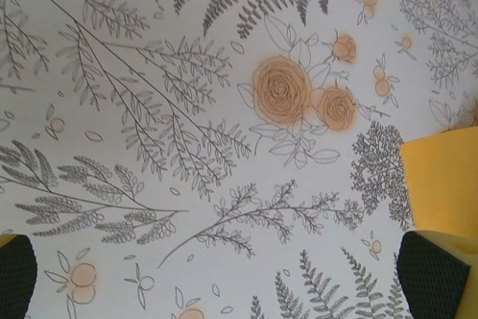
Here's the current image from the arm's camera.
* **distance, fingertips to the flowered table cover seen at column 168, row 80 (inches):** 4.4
